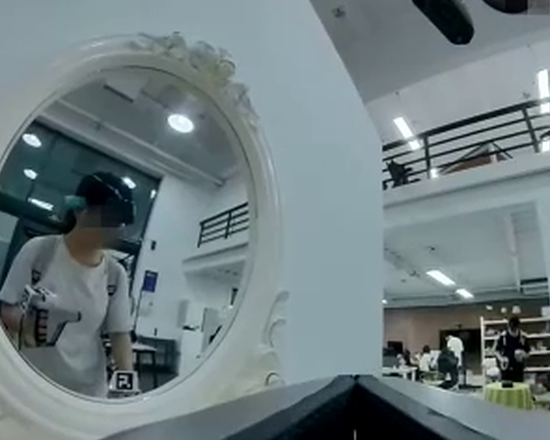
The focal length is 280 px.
(1) How far is pixel 355,30 from where the picture was taken? Measure in m. Digits only.
Solution: 3.55
(2) Pick the farther one: pixel 496,15 or pixel 196,407.
Solution: pixel 496,15
(3) Along the camera's viewing axis, how much farther is pixel 463,51 than pixel 295,217? Measure in m. Digits only.
Solution: 2.46
(4) Pixel 386,10 closer than 6 m to the lens?
Solution: yes
